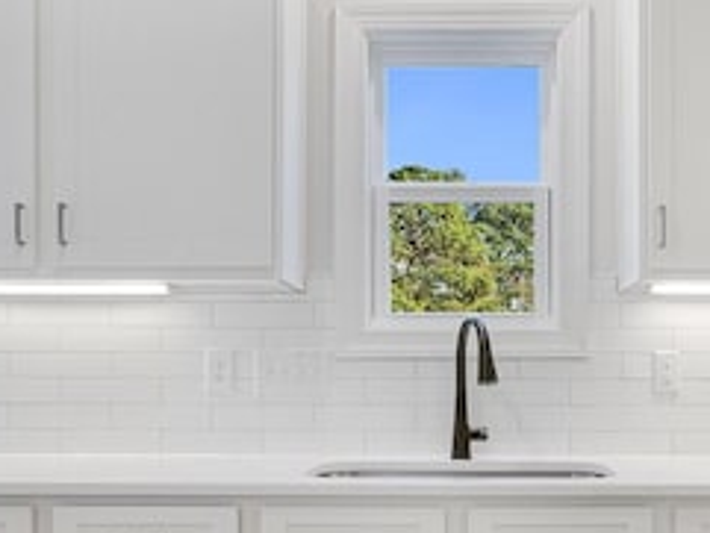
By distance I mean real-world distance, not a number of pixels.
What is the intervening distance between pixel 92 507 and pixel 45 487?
113 mm

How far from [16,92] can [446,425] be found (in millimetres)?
1443

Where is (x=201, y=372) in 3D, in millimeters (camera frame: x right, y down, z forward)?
(-436, 316, 2991)

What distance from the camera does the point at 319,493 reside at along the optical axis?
2.30 meters

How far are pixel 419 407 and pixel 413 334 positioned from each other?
22cm

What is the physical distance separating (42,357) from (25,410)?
6.4 inches

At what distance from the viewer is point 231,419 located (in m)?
2.97

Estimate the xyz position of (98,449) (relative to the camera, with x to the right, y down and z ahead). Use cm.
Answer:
(-73, 54, 300)

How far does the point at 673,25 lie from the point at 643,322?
837mm

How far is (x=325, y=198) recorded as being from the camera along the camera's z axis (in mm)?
3038

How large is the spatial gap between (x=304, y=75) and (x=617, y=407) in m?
1.32

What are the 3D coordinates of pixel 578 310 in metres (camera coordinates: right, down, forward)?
(0.66, 0.13, 2.90)

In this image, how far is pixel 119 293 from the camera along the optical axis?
2997 millimetres

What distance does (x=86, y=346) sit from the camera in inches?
120

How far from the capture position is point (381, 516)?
230cm

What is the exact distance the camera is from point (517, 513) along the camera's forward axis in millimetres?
2257

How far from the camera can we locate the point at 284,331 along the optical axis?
299cm

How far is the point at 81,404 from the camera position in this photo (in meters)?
3.02
